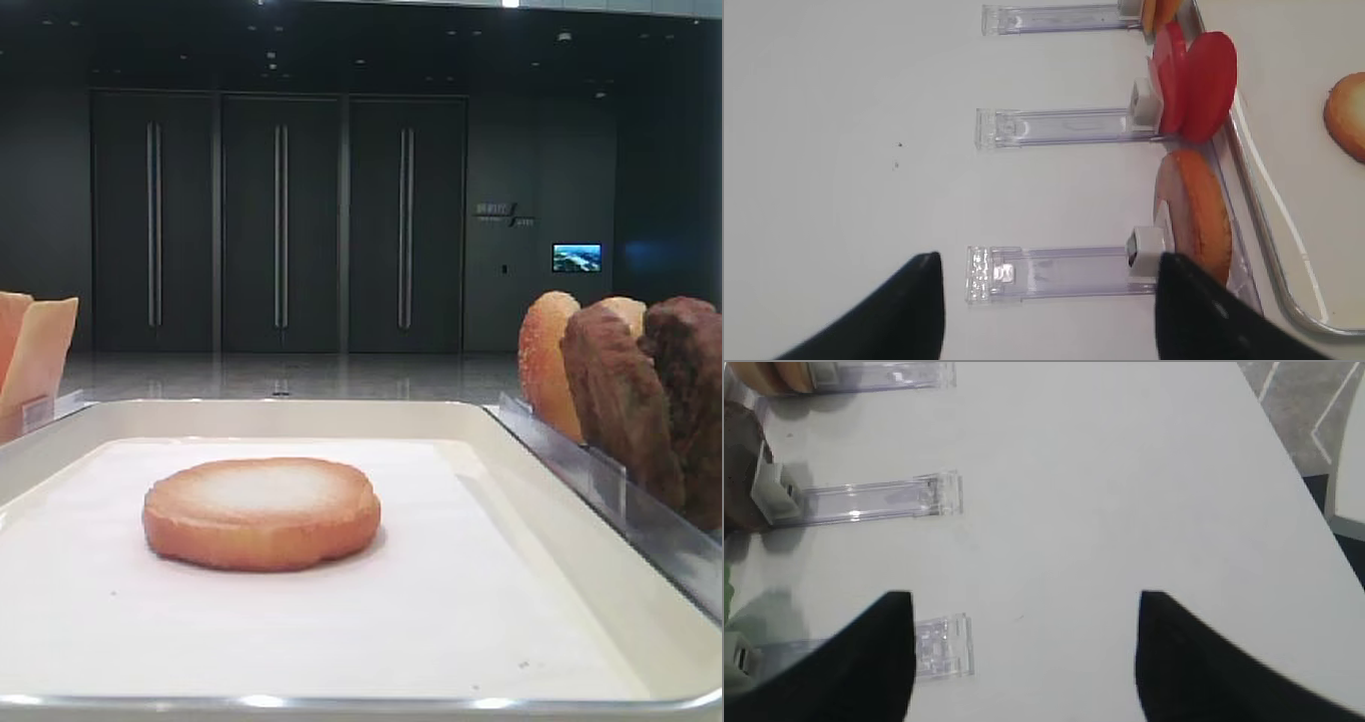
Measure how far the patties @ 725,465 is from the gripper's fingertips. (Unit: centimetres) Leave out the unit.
24.0
